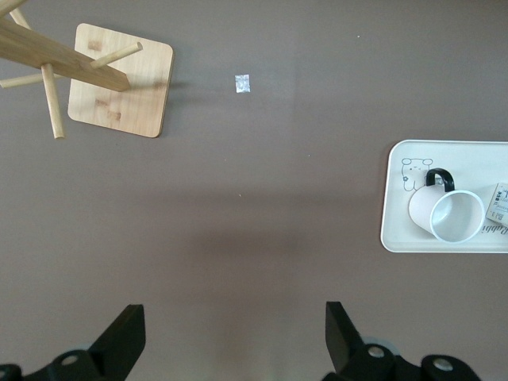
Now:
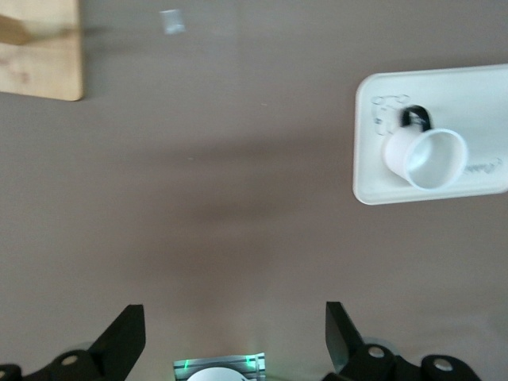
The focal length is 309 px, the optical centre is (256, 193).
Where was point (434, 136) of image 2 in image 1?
[455, 196]
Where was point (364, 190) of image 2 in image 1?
[390, 238]
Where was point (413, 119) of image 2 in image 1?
[437, 180]
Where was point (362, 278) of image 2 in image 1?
[382, 322]
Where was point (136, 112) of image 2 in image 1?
[201, 151]
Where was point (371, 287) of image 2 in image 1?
[391, 333]
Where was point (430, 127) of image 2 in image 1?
[452, 188]
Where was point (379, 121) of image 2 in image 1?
[406, 179]
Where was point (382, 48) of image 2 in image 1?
[412, 118]
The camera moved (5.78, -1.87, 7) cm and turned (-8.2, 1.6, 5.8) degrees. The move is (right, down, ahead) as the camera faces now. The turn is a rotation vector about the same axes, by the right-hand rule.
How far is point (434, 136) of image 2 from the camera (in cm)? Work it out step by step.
Same point in image 1: (455, 196)
Lens distortion: small
With the camera's turn undone = (455, 196) rotated by (8.2, -1.6, -5.8) degrees = (443, 132)
Parallax in x = 443 - 434 = 9 px, too small to triangulate
Depth ~ 49.9 cm
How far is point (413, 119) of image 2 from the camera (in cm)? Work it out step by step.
Same point in image 1: (437, 180)
Lens distortion: small
With the camera's turn undone = (437, 180) rotated by (8.2, -1.6, -5.8) degrees = (425, 118)
Parallax in x = 425 - 413 = 12 px
Pixels from centre = 425 - 256 = 169 px
Depth = (focal length * move right - pixels from centre * move ahead) / parallax = (309 * 5.78 - 169 * 7) / 12 = (1786.02 - 1183) / 12 = 603.02 / 12 = 50.3 cm
